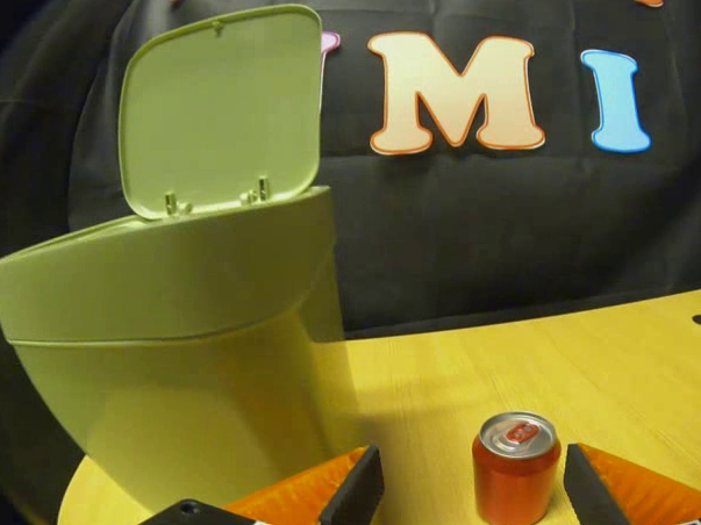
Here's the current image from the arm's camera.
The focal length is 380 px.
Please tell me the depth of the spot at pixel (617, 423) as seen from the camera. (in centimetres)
Roughly 27.9 centimetres.

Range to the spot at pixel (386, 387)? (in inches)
About 18.4 inches.

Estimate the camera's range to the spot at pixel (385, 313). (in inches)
Close to 28.3 inches.

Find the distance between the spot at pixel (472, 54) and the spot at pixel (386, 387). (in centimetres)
67.9 centimetres

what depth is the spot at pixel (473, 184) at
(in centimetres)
Depth: 62.7 centimetres.

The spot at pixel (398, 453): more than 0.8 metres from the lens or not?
no

